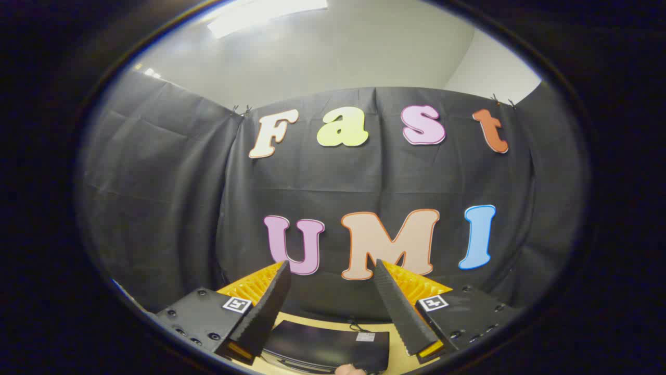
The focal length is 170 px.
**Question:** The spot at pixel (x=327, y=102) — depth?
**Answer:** 77.8 cm.

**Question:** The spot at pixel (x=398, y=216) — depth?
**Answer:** 59.9 cm.

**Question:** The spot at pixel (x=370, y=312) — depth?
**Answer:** 56.5 cm.

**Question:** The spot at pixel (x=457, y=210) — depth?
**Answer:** 53.7 cm.

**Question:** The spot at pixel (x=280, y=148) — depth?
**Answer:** 79.4 cm.

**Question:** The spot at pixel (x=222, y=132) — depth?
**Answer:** 81.2 cm.

